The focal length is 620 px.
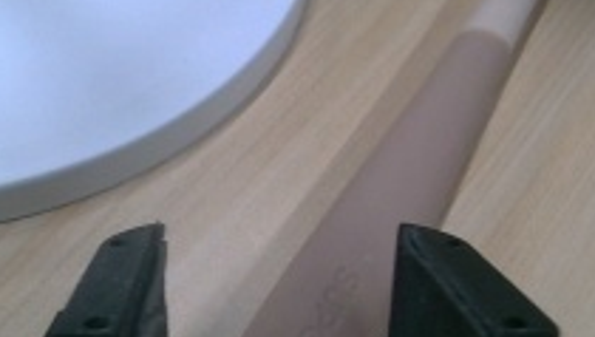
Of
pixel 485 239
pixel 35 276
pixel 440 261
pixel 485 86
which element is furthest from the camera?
pixel 485 86

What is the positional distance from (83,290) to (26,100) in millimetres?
81

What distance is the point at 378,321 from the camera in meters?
0.116

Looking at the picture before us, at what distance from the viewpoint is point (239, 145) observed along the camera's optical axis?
15.6 centimetres

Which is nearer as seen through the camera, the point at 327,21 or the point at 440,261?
the point at 440,261

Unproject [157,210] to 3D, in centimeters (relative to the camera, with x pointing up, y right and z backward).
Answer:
(-1.0, -3.3, -14.2)

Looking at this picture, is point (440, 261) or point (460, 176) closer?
point (440, 261)

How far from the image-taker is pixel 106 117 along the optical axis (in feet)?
0.467

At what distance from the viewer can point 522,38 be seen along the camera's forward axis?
7.55 inches

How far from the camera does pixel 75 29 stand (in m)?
0.158

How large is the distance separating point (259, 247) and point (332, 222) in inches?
0.71

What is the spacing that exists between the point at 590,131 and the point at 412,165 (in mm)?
53

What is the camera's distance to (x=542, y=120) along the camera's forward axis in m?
0.174

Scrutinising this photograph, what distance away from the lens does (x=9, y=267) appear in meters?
0.129

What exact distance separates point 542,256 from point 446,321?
0.078m

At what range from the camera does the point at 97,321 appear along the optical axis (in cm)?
7.2

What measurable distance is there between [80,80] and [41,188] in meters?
0.030

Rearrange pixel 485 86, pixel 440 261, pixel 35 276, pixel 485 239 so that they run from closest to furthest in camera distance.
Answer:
pixel 440 261, pixel 35 276, pixel 485 239, pixel 485 86

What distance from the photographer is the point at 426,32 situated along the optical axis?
7.42 inches

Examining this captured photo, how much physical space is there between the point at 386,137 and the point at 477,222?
0.031 metres

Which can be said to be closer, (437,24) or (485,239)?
(485,239)

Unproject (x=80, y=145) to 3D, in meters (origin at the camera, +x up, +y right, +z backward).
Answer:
(0.005, -0.049, -0.137)

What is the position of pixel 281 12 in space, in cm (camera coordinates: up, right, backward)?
(4.1, -0.5, -16.9)
